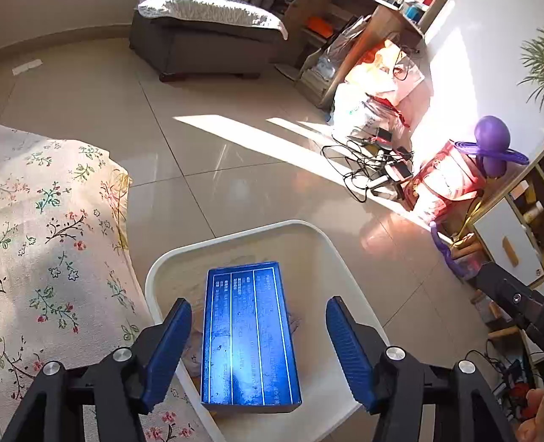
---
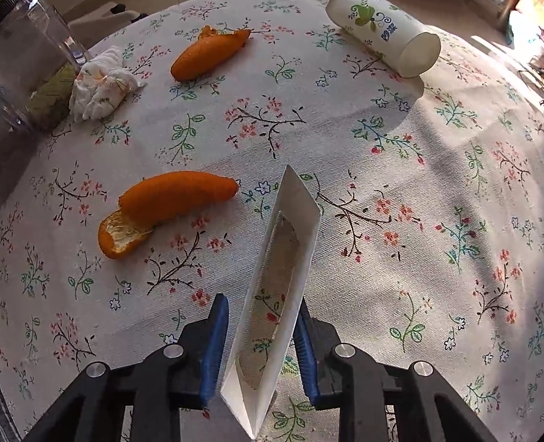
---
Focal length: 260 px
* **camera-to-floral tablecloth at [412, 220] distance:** 144 mm
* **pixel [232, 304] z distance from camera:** 138 mm
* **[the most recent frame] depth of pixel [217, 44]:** 175 mm
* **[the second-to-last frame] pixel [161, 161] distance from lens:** 640 mm
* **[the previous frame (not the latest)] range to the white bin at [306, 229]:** 317 mm
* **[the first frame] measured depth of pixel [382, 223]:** 881 mm
